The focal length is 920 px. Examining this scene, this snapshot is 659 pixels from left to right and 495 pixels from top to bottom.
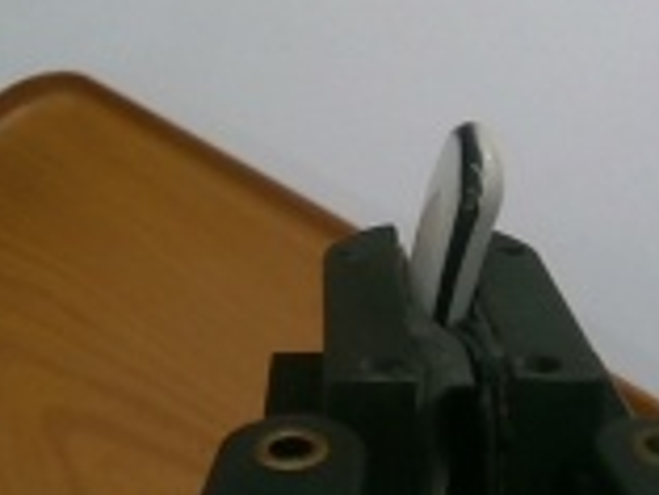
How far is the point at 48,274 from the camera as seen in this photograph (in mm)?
379

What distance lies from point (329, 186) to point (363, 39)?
0.338 ft

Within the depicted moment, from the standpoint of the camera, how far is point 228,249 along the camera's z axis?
1.215 feet

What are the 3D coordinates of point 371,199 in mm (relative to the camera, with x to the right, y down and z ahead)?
(18, -20, 379)

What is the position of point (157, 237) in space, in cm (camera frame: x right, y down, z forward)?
(-7.2, -0.4, 38.3)

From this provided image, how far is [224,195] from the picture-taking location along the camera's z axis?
393 millimetres

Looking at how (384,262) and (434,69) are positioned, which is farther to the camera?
(434,69)

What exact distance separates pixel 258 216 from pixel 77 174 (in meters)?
0.097

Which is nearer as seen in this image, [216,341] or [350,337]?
[350,337]

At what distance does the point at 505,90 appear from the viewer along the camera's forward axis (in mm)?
411

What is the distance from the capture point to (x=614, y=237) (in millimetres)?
343

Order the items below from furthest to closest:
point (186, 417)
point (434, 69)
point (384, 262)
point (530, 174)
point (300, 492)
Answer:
point (434, 69) > point (530, 174) > point (186, 417) > point (384, 262) > point (300, 492)

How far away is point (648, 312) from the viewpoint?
317 millimetres

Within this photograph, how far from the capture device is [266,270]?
1.175ft

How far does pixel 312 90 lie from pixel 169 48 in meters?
0.094

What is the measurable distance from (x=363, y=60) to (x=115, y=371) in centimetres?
19.7

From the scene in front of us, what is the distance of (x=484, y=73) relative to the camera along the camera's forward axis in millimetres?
421
